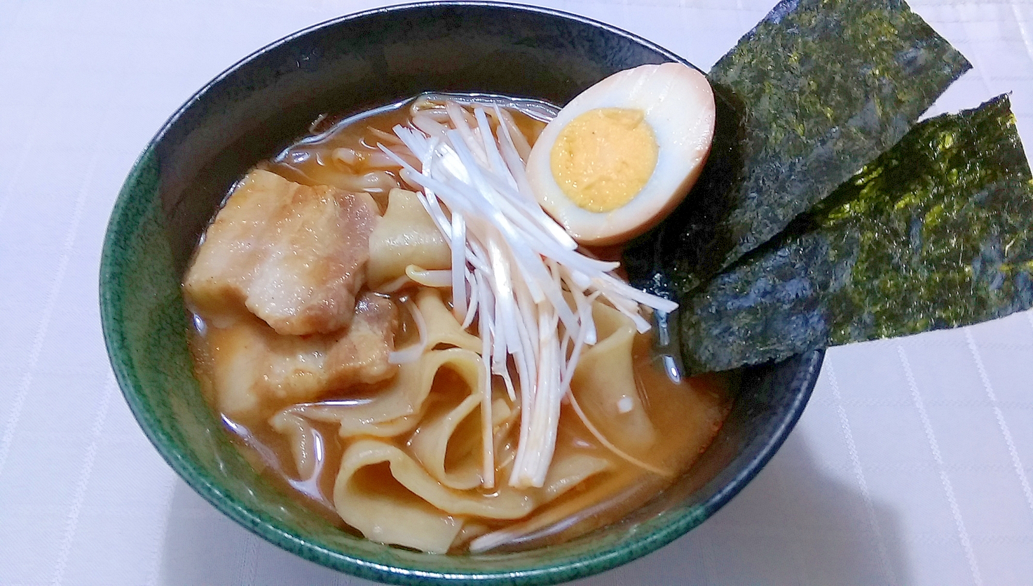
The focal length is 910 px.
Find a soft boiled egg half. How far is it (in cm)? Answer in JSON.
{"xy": [624, 152], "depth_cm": 24.9}
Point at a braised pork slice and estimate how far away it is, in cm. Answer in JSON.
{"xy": [298, 359], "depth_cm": 23.2}
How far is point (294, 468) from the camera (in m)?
0.226
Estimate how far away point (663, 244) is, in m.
0.258
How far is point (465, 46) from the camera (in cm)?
28.0
